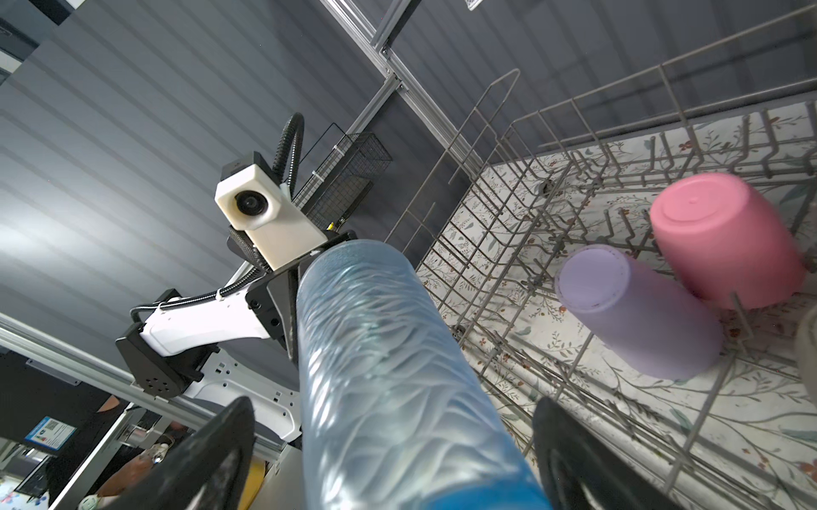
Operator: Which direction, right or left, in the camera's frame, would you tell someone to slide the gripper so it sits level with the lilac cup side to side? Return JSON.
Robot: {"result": "right"}
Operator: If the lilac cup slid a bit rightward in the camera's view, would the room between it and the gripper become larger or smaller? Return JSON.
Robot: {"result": "larger"}
